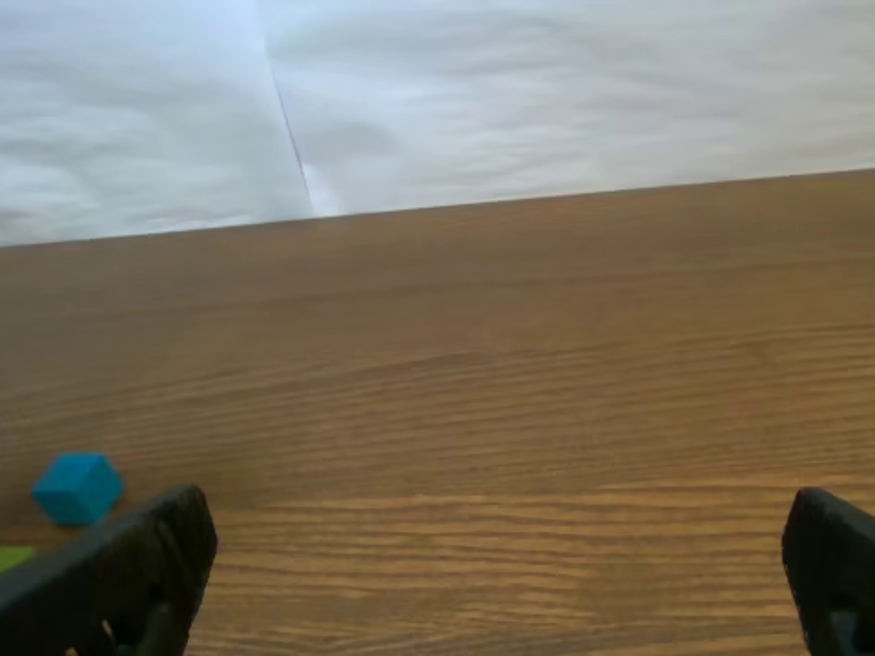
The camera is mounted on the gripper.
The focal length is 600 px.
[request] How deep is the blue cube located at (79, 485) relative to the fingertips, in the gripper's pointing direction? No need to be exact.
[reply] 0.16 metres
[request] Compute the lateral displacement of the blue cube located at (79, 485) from the center of the fingertips. No need to be exact.
[reply] left by 0.22 metres
